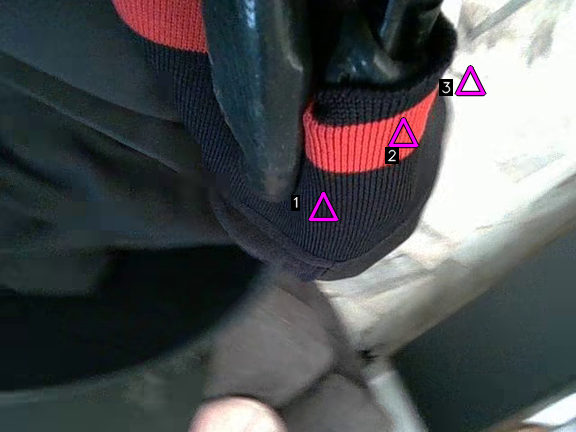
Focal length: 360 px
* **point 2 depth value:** 6.3 cm
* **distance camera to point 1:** 7.6 cm
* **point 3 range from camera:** 89.4 cm
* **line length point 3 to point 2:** 99.3 cm
